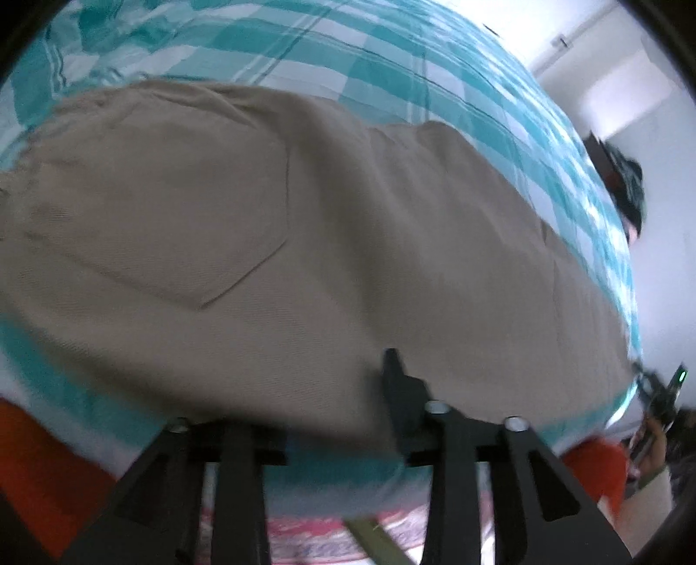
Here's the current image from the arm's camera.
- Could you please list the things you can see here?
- Khaki pants, checked cloth, black gripper fingers, a hand holding a dark device, something orange-red, pink and white patterned fabric.
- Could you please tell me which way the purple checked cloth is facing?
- The checked cloth is teal and white, not purple.
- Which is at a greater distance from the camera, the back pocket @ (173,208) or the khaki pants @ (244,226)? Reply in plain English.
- The khaki pants is farther.
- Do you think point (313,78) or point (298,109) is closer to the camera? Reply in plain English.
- It looks like point (298,109) is nearer.
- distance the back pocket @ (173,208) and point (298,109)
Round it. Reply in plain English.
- Straight line: 11 centimetres.
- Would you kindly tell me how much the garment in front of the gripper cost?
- I can't tell its price from a photo.
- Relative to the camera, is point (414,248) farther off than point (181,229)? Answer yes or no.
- Yes
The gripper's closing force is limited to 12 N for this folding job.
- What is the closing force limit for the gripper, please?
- 12 N.
